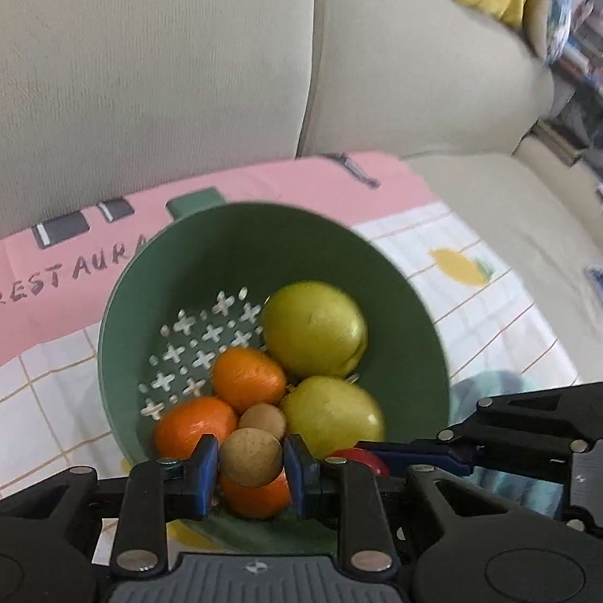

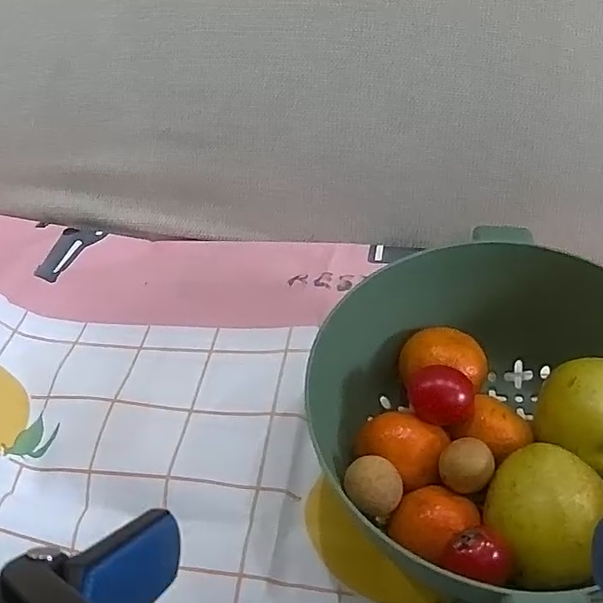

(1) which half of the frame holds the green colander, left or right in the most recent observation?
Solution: right
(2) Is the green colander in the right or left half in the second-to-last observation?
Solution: left
